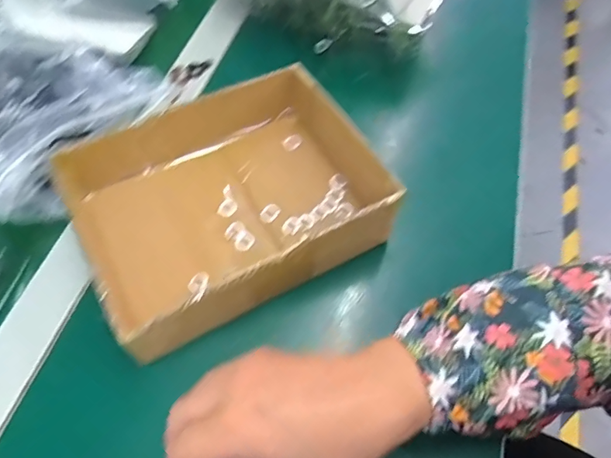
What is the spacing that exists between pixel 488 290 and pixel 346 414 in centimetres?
12.3

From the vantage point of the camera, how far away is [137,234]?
13.72 inches

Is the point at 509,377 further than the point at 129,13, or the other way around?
the point at 129,13

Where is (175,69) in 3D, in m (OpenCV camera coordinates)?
(-0.130, -0.160, 0.453)

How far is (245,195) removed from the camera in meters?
0.372

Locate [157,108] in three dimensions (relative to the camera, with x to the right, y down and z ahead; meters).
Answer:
(-0.130, -0.106, 0.398)

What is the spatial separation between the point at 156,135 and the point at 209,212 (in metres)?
0.072

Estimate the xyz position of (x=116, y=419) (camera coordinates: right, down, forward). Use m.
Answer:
(-0.133, 0.133, 0.317)

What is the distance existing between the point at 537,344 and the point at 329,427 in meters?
0.126

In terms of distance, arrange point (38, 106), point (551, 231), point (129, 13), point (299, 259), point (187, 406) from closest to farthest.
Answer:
point (187, 406) < point (299, 259) < point (38, 106) < point (129, 13) < point (551, 231)

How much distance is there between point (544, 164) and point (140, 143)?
126.2 cm

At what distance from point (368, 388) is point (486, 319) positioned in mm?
82

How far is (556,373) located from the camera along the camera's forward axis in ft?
0.787

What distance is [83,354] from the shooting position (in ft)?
1.057

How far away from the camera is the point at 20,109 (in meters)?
0.350

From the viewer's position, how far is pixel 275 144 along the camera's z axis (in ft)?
1.297

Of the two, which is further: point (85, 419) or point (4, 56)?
point (4, 56)

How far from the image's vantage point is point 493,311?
0.870 ft

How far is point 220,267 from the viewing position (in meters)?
0.340

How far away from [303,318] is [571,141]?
4.749ft

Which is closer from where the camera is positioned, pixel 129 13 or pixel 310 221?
pixel 310 221

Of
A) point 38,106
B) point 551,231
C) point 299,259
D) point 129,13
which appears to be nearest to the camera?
point 299,259

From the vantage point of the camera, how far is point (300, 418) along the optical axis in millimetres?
214
